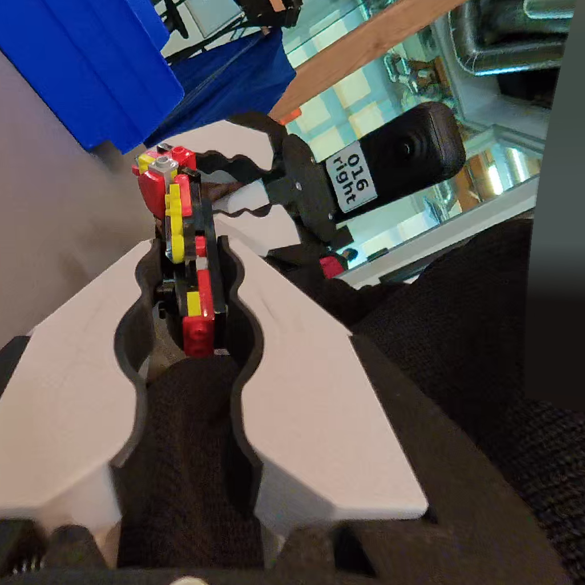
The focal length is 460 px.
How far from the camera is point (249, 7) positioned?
1.745 m

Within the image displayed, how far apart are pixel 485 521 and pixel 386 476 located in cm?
1.3

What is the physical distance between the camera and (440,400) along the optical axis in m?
0.263

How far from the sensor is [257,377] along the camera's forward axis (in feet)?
0.282

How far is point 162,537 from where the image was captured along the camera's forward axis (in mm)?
186

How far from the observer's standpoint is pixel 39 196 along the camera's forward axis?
26.9 centimetres

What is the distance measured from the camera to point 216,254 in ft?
0.419

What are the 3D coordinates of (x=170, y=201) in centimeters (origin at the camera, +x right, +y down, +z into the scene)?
(-3.9, -2.8, 13.7)

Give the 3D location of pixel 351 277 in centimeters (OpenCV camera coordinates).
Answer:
(34.9, -10.0, 326.0)

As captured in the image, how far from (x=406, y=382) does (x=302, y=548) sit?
0.131 ft

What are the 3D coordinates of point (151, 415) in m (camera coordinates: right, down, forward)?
(-0.079, 0.068, 0.242)

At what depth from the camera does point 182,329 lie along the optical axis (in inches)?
4.66

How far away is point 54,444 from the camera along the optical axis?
6.6cm

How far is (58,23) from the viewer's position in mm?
310
